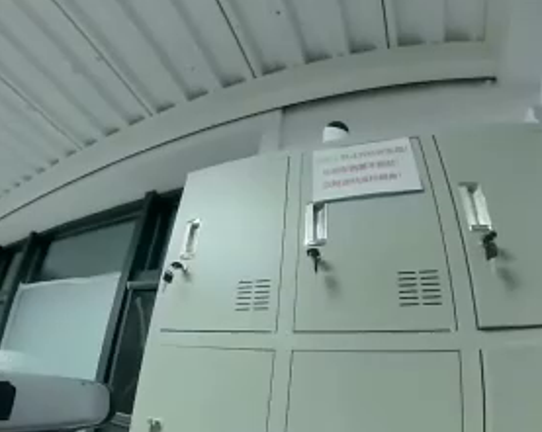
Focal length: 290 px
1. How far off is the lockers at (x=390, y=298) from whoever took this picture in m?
0.444
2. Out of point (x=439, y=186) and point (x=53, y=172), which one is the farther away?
point (x=53, y=172)
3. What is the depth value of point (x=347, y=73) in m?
1.434
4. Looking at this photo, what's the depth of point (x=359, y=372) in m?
0.389
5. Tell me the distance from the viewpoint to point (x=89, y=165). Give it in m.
2.015
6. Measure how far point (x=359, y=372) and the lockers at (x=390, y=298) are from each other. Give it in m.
0.130
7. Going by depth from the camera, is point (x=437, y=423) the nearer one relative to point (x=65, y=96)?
Yes.
